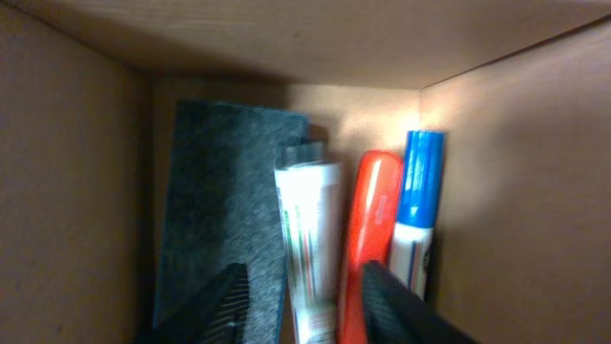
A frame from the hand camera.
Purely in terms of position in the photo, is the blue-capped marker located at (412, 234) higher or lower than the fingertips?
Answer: higher
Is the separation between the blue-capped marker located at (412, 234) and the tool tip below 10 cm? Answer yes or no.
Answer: yes
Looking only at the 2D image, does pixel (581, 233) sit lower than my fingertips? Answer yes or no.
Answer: no
